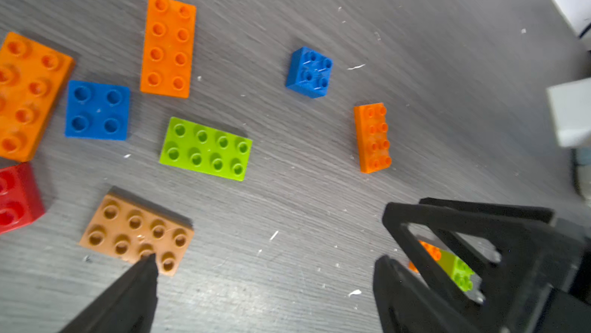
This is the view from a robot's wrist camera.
gap fingertips the lime oblong brick near 203,149	4.2 inches.
camera-to-orange oblong brick near 371,127 distance	9.9 inches.
lateral move to align with the orange oblong brick near 371,127	Right 4.3 inches.
